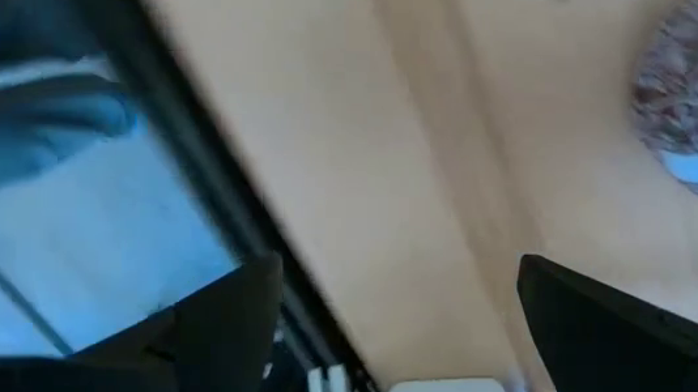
The camera sees the point at (200, 135) at a depth of 16 centimetres.
The camera sees the point at (448, 251) at a depth of 16 centimetres.
The camera sees the point at (527, 309) at a depth of 10 centimetres.
The camera sees the point at (386, 268) at a depth of 17 centimetres.
The camera sees the point at (425, 258) at a depth of 17 centimetres.
The camera sees the point at (184, 88) at a depth of 16 centimetres.
The image puts the point at (323, 152) at a depth of 16 centimetres.
